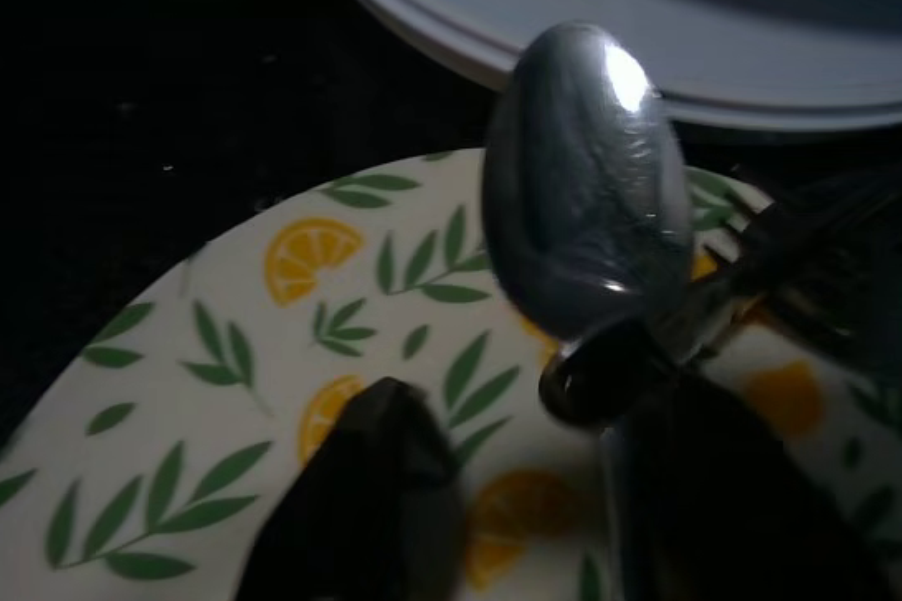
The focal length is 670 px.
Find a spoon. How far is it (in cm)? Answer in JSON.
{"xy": [585, 200], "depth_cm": 10.7}
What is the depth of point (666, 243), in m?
0.107
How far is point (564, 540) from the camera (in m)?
0.099
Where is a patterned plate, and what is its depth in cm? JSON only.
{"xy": [93, 555], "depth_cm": 10.5}
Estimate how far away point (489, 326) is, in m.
0.115
